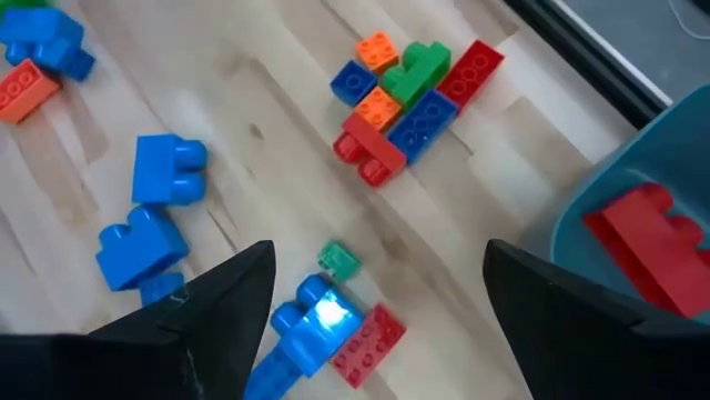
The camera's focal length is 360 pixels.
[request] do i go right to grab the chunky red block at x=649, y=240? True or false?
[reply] true
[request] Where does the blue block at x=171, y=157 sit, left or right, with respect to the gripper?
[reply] Hmm, left.
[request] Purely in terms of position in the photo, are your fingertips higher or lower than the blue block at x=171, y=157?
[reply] The fingertips are lower in the photo.
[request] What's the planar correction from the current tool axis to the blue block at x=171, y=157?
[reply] It's 0.179 meters left and 0.026 meters down.
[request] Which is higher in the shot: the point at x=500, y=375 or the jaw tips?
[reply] The jaw tips are higher in the shot.
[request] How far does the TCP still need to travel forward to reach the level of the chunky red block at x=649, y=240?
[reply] Looks like 0.147 meters.
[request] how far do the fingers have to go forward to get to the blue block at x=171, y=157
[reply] Around 0.227 meters to go.
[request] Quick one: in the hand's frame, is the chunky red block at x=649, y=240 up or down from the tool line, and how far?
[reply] It's 0.071 meters down.
